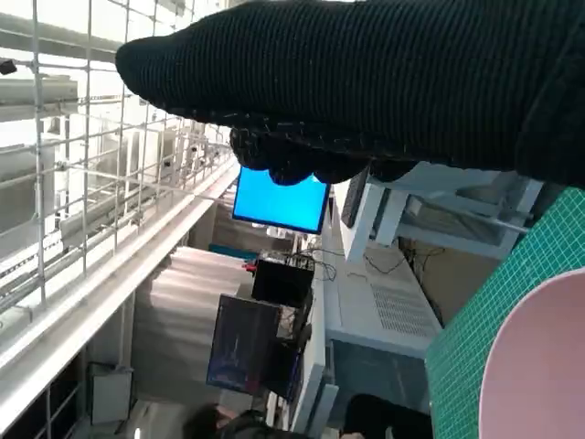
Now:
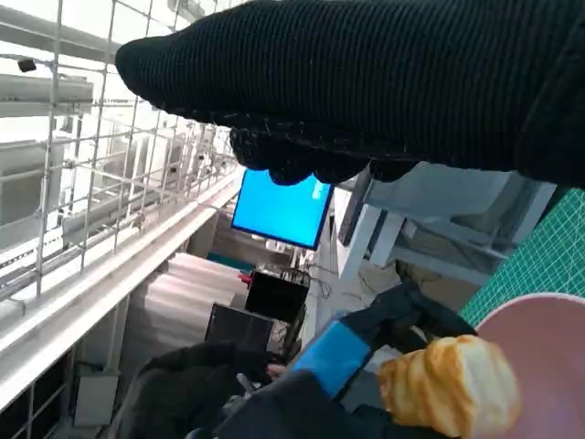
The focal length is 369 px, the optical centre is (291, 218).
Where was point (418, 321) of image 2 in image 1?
moved
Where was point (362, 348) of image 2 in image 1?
moved
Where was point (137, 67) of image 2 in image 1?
on the gripper
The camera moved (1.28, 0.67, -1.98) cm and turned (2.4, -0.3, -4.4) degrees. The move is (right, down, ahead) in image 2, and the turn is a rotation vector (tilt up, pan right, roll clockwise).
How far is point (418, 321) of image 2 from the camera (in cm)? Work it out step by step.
Same point in image 1: it moved, so can't triangulate
Depth ≈ 21.5 cm
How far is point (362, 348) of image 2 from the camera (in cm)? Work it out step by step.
Same point in image 1: it moved, so can't triangulate
Depth ≈ 19.2 cm
